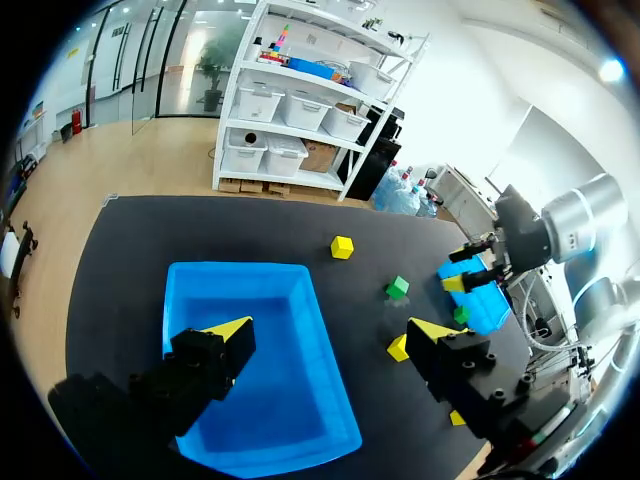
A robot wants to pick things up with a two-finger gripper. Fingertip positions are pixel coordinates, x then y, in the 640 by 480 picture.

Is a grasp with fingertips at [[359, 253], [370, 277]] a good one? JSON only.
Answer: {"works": false, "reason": "misses"}

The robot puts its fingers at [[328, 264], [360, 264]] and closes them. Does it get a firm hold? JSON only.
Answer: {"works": false, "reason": "misses"}

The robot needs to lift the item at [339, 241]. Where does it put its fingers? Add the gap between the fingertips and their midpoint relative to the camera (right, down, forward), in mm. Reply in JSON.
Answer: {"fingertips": [[324, 249], [354, 251]], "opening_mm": 67, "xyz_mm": [20, 12, 400]}

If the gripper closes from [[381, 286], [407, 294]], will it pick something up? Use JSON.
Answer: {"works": true}

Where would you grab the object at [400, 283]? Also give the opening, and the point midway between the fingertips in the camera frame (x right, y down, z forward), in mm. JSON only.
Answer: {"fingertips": [[383, 282], [404, 297]], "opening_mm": 53, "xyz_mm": [125, 88, 387]}

